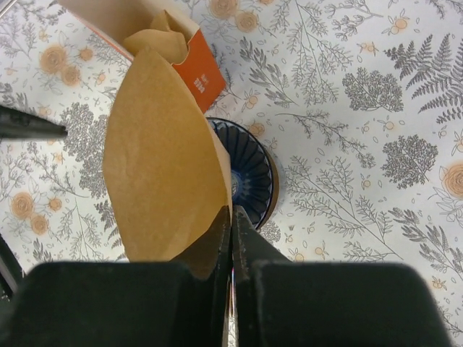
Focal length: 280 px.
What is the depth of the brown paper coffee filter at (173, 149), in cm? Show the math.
True span ≈ 5.4 cm
Edge pixels: (103, 169), (214, 138)
Apparent span = √((214 − 103)² + (169 − 138)²) = 115 px
Depth = focal length × true span ÷ apparent span = 280 × 5.4 ÷ 115 = 13.1 cm
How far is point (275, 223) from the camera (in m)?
0.345
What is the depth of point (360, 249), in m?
0.326
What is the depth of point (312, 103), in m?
0.344
